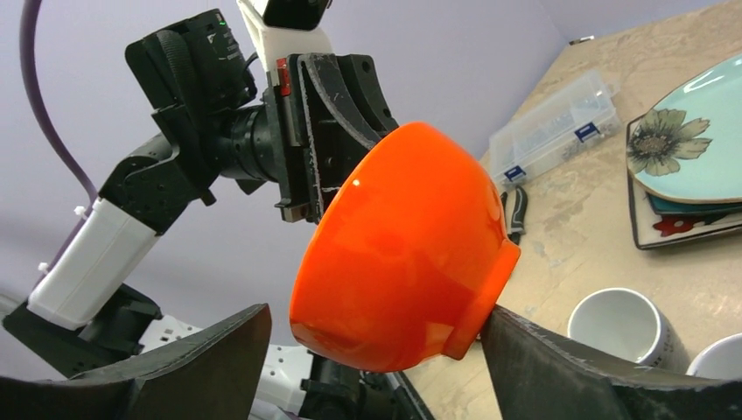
### To drop the teal plate @ (x=683, y=143) out of the shot soonest, which way should the camera pan, right or left? Answer in JSON.
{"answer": "left"}

### Panning which way, left or right, would be a mistake if you want the square flower-patterned plate @ (x=658, y=229) centred in the shot? Answer in JSON.
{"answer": "left"}

